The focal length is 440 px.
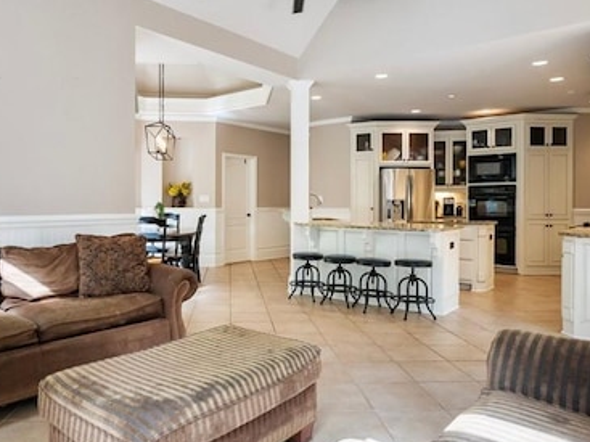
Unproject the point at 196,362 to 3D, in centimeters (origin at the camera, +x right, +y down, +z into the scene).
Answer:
(-43, 61, 194)

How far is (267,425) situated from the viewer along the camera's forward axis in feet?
6.54

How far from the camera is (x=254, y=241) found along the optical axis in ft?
29.3

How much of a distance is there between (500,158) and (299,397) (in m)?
6.86

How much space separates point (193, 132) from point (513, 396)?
7056mm

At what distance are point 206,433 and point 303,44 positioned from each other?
5.09 metres

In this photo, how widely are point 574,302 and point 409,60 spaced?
2.90m

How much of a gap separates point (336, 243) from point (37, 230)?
11.3 ft

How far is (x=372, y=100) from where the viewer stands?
23.0 feet

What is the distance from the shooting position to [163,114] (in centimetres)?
768

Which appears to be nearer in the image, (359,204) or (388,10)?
(388,10)

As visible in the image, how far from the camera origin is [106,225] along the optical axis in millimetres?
3954

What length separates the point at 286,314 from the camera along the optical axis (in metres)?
4.86

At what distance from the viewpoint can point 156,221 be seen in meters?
6.13

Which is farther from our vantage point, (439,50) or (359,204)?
(359,204)

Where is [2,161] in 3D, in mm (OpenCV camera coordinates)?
(-2259, -464, 3236)

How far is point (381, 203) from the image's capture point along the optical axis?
820 centimetres

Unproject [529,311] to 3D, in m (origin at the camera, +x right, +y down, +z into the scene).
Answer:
(2.59, 0.99, 5.24)

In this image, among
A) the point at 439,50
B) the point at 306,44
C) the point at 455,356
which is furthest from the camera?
the point at 306,44

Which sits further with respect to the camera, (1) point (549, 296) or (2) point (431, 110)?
(2) point (431, 110)

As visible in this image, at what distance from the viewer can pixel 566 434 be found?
148cm

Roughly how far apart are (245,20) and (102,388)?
434 cm

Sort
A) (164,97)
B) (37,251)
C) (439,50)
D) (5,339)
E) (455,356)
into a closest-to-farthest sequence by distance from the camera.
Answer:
(5,339) → (37,251) → (455,356) → (439,50) → (164,97)
